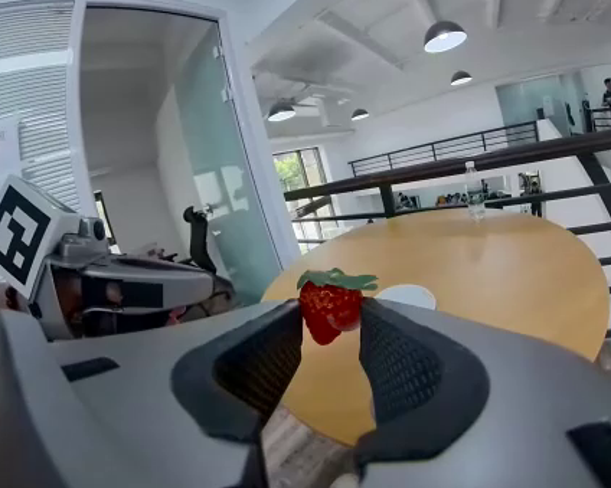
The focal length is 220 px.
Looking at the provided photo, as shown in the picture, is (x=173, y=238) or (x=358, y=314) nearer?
(x=358, y=314)

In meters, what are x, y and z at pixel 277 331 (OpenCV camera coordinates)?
(-0.013, 0.040, 0.100)

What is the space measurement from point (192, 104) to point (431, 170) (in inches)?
75.79

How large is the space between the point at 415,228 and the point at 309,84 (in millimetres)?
4921

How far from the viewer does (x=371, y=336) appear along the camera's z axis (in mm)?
102

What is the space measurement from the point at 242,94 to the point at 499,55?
6.32m

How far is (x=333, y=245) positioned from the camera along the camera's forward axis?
968 mm

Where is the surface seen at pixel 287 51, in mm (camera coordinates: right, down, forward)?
(-443, -3446, 2985)

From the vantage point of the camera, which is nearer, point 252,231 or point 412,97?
point 252,231

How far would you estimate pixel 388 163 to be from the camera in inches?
242.44

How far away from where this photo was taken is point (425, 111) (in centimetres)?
474.0

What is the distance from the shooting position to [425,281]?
0.52 meters

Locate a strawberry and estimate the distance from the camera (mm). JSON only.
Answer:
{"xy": [329, 300], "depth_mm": 113}

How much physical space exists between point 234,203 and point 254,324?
5.481 ft

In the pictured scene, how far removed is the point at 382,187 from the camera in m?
1.08

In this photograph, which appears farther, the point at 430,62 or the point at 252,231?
the point at 430,62

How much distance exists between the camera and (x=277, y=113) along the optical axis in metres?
3.29

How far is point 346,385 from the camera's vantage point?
0.34 metres
